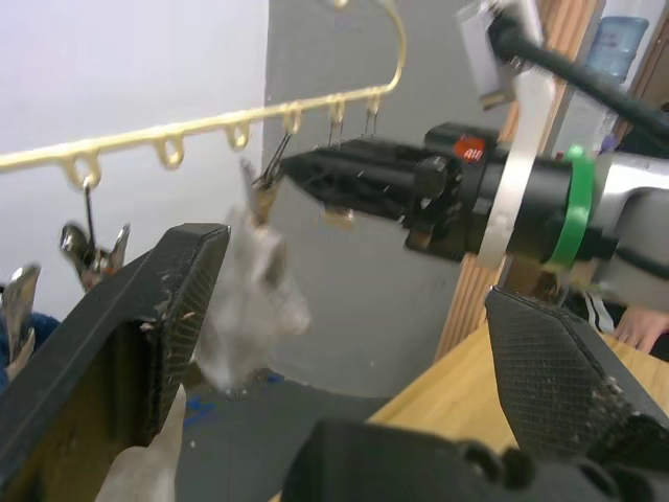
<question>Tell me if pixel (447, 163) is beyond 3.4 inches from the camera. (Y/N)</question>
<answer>Y</answer>
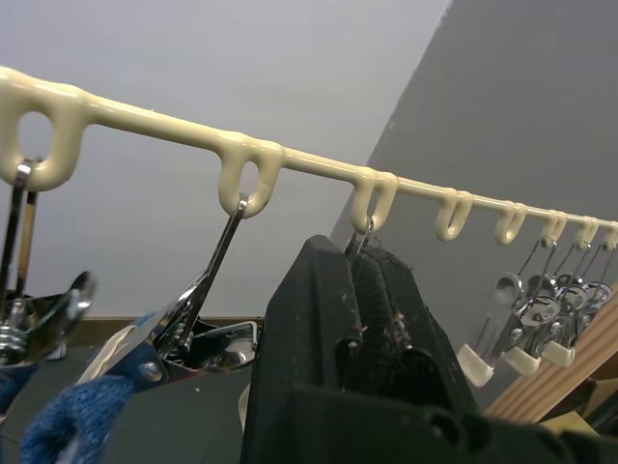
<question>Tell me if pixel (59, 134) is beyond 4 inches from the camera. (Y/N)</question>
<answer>N</answer>
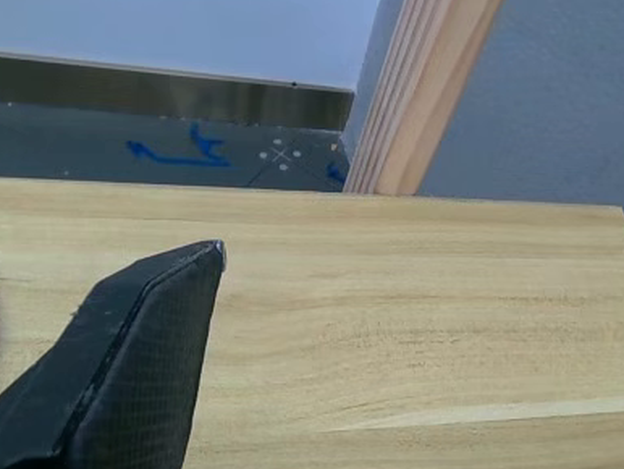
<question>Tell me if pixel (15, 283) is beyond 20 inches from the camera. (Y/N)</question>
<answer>N</answer>
